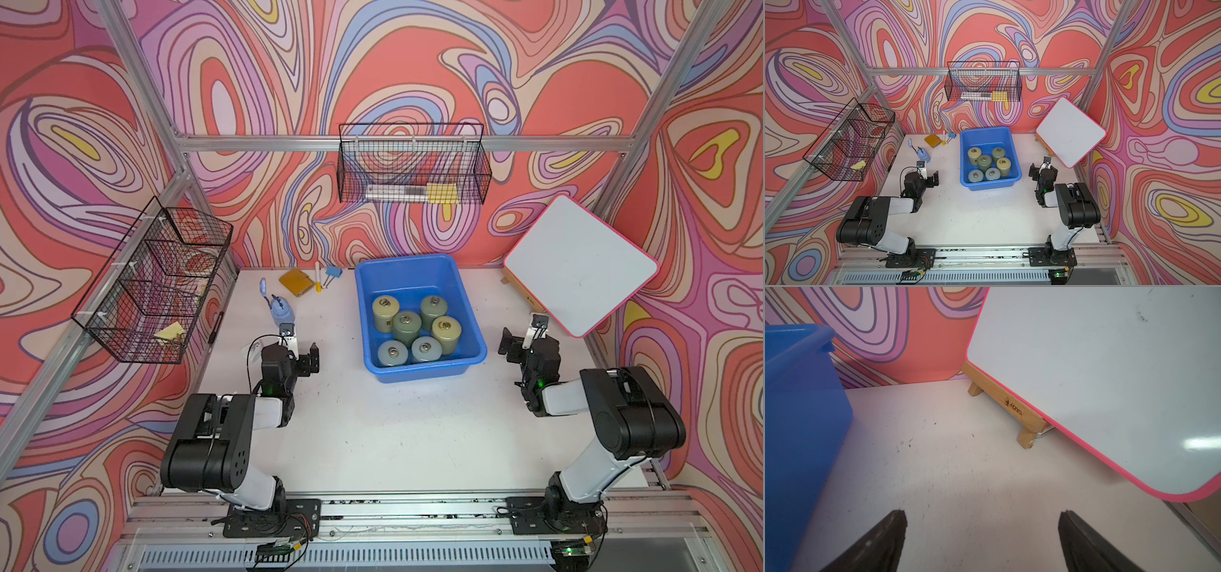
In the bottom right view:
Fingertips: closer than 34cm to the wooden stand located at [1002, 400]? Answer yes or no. Yes.
